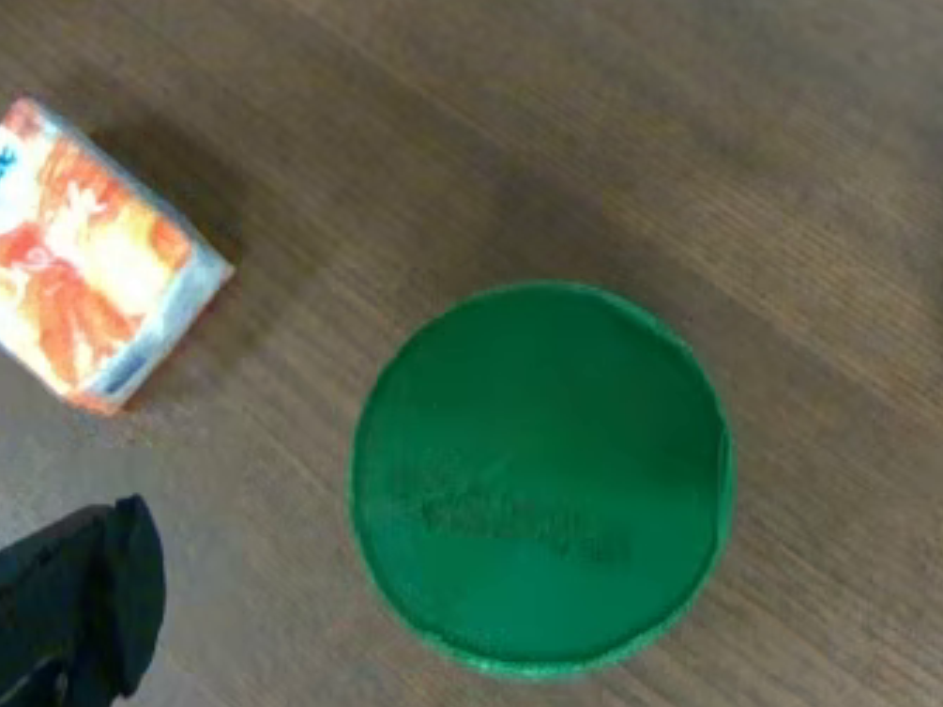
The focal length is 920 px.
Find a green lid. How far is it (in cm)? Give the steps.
Pixel: (541, 454)
Opposite edges: (541, 283), (541, 674)
Apparent size = 674 - 283 = 391 px
Real size ≈ 6.4 cm
Depth = focal length · real size / apparent size = 920 · 6.4 / 391 = 15.1 cm
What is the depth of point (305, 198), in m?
0.265
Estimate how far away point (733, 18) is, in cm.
28.2
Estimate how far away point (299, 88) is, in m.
0.278
